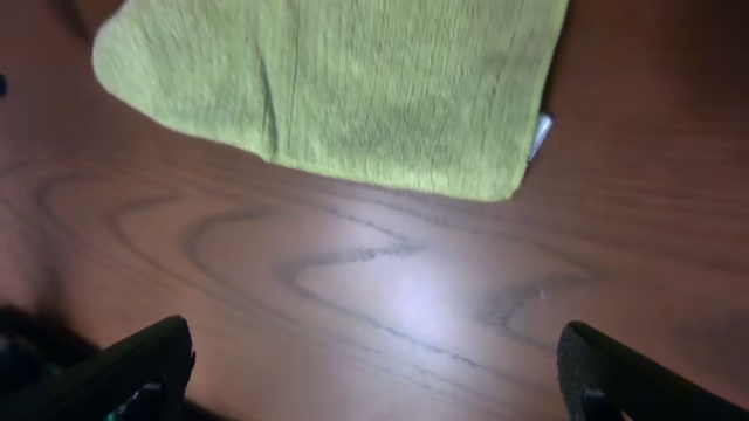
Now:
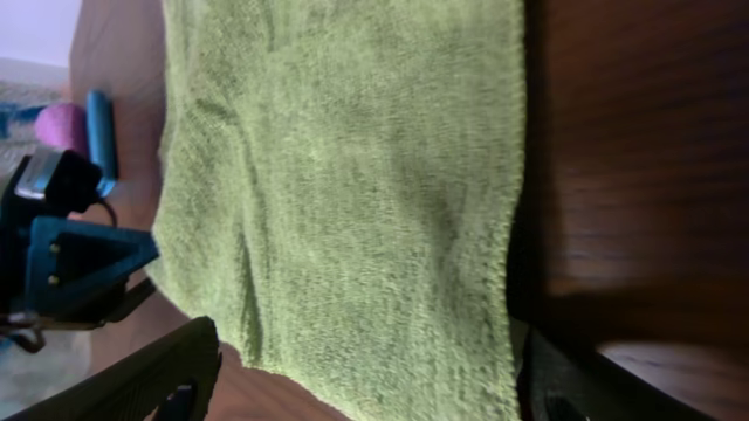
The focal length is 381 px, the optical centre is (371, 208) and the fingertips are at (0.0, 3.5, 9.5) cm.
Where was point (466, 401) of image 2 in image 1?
[503, 149]
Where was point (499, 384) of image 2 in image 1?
[523, 140]
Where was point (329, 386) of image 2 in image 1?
[376, 161]
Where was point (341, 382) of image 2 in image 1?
[390, 157]
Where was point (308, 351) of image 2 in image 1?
[348, 142]
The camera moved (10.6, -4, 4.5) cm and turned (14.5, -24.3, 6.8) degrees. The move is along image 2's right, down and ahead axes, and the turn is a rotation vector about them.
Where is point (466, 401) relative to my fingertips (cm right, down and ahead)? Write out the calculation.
Match in image 1: (503, 149)
Lens distortion: small
With the camera's turn undone = (503, 149) rotated by (-14.5, 24.3, -6.8) degrees = (722, 213)
Parallax in x = 722 − 466 = 256 px
Pixels from centre = 722 − 371 = 351 px
Depth = (focal length × move right − pixels from centre × move ahead) / parallax = (381 × 10.6 − 351 × 4.5) / 256 = (4038.6 − 1579.5) / 256 = 2459.1 / 256 = 9.6 cm
Right of the camera = (x − centre x) × depth / focal length = (466 − 371) × 9.6 / 381 = 2.4 cm
Down from the camera = (y − centre y) × depth / focal length = (401 − 208) × 9.6 / 381 = 4.9 cm
From the fingertips = (right, down, depth) − fingertips = (2.4, 4.9, 9.6) − (0.0, 3.5, 9.5) = (2.4, 1.4, 0.1) cm
Between the fingers? maybe
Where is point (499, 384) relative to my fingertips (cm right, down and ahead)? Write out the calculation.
Match in image 1: (523, 140)
Lens distortion: small
With the camera's turn undone = (523, 140) rotated by (-14.5, 24.3, -6.8) degrees = (751, 198)
Parallax in x = 751 − 499 = 252 px
Pixels from centre = 751 − 371 = 380 px
Depth = (focal length × move right − pixels from centre × move ahead) / parallax = (381 × 10.6 − 380 × 4.5) / 252 = (4038.6 − 1710) / 252 = 2328.6 / 252 = 9.2 cm
Right of the camera = (x − centre x) × depth / focal length = (499 − 371) × 9.2 / 381 = 3.1 cm
Down from the camera = (y − centre y) × depth / focal length = (384 − 208) × 9.2 / 381 = 4.2 cm
From the fingertips = (right, down, depth) − fingertips = (3.1, 4.2, 9.2) − (0.0, 3.5, 9.5) = (3.1, 0.7, -0.3) cm
Between the fingers? maybe
